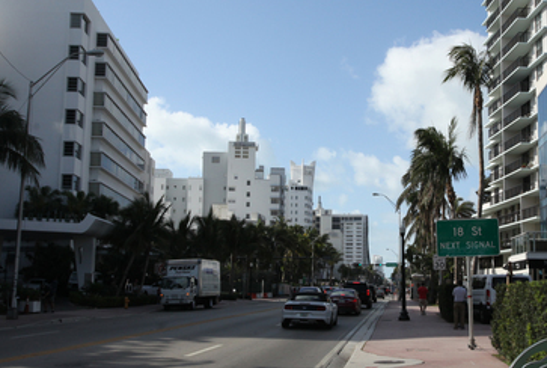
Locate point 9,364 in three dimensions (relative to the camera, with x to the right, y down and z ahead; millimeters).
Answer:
(-5130, 3552, 13456)

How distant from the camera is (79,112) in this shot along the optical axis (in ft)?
233

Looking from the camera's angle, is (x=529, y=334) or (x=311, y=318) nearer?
(x=529, y=334)

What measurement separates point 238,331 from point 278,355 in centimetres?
717

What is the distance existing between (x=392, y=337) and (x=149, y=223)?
32557 millimetres

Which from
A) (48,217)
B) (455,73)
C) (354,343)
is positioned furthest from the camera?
(48,217)

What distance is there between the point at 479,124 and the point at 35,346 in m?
25.2

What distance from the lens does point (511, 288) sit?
13.0m

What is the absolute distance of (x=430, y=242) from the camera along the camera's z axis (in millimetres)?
52303

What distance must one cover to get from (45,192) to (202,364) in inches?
2215

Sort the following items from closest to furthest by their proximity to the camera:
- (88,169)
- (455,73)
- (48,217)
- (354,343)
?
(354,343), (455,73), (48,217), (88,169)

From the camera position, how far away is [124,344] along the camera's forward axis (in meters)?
17.5

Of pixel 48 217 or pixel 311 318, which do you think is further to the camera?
pixel 48 217

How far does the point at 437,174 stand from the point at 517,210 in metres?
27.2

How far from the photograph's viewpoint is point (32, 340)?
19.4 m

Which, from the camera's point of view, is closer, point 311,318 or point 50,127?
point 311,318

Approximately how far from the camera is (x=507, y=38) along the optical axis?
67490 millimetres

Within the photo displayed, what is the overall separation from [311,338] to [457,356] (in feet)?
22.9

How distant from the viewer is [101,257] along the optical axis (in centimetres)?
7555

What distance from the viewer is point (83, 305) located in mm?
45456

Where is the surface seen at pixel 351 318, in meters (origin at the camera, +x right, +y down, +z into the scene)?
(4.19, 7.21, 34.45)

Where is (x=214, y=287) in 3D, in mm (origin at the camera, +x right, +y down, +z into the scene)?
(-4042, 7266, 46471)

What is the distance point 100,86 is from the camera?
77.8 metres
